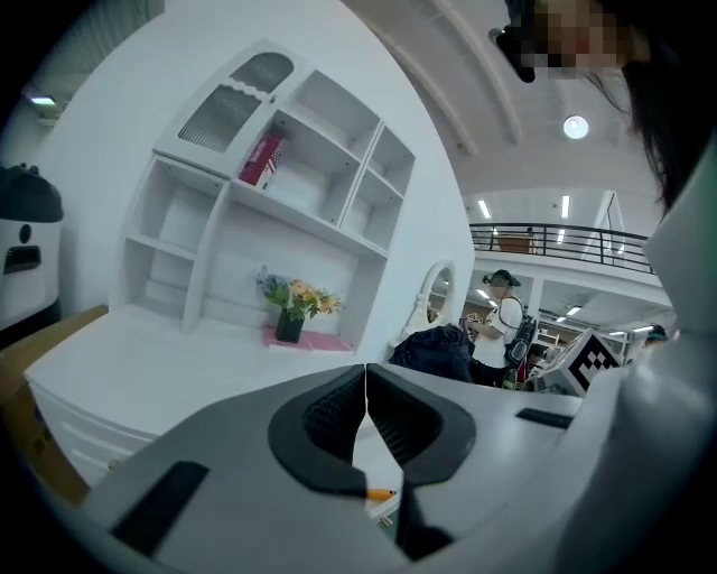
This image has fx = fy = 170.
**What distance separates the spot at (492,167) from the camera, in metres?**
3.717

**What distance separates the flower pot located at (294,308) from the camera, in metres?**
0.597

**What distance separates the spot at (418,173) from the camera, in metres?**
1.235

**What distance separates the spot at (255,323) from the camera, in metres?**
0.705

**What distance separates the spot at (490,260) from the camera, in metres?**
3.764

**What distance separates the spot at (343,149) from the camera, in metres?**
0.587

